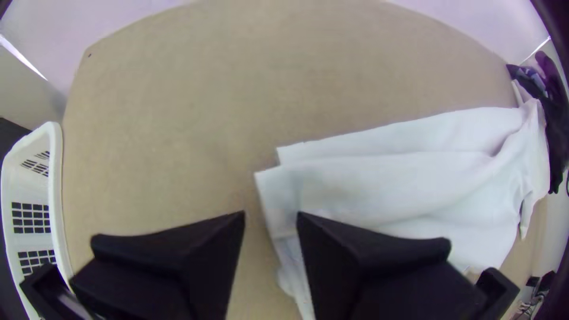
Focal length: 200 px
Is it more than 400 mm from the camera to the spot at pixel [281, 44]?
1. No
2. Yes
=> 1. No
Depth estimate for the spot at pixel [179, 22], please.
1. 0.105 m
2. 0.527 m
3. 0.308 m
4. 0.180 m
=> 4. 0.180 m
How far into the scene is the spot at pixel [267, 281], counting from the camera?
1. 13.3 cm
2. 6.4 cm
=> 1. 13.3 cm
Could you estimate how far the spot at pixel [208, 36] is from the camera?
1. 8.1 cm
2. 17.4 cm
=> 2. 17.4 cm
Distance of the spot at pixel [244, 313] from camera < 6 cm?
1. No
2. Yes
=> 1. No
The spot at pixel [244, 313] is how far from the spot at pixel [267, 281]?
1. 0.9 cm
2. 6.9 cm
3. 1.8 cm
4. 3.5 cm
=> 4. 3.5 cm
